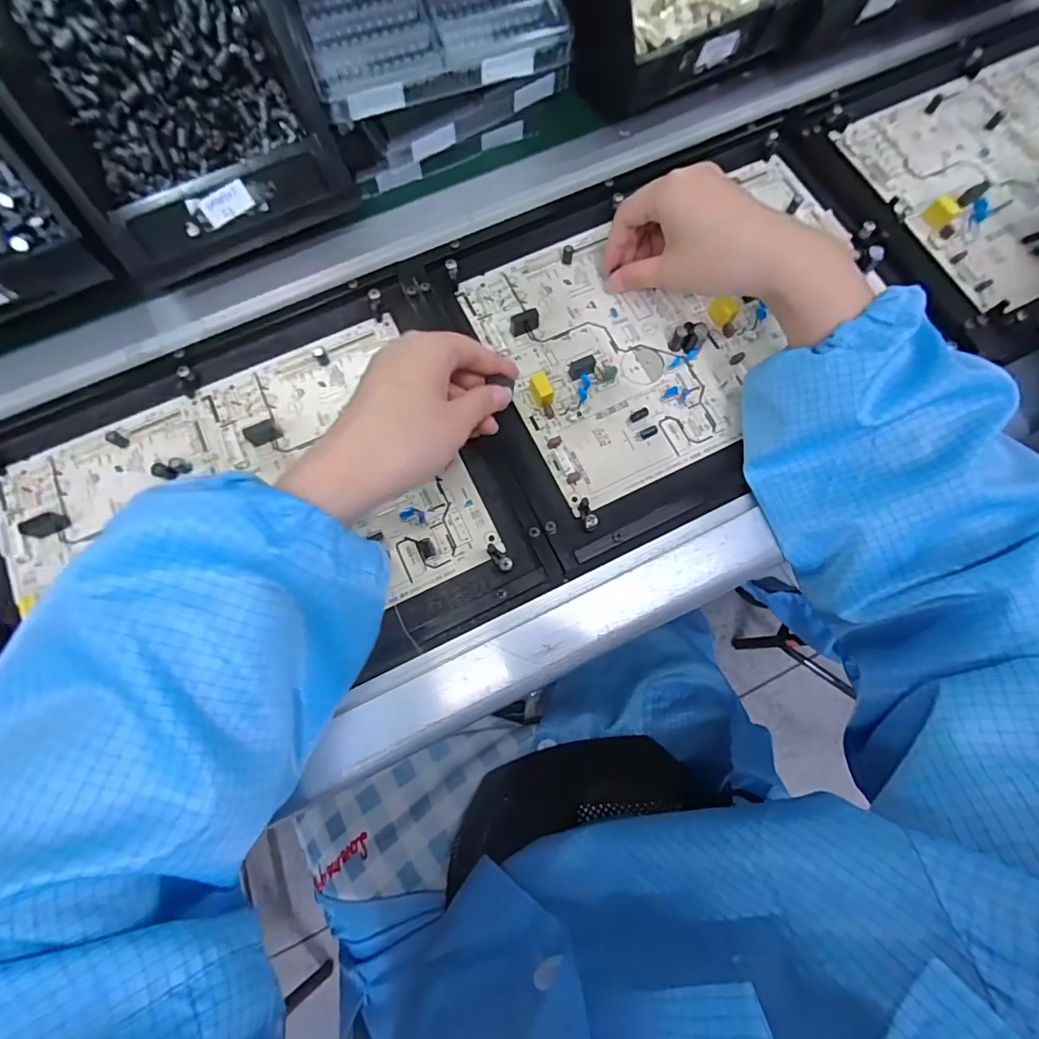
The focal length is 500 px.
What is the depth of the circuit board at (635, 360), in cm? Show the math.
Edges: (513, 401), (850, 236)
True span ≈ 27.1 cm
Span in pixels = √((850 − 513)² + (401 − 236)²) = 375 px
Distance = focal length × true span / span in pixels = 500 × 27.1 / 375 = 36.1 cm
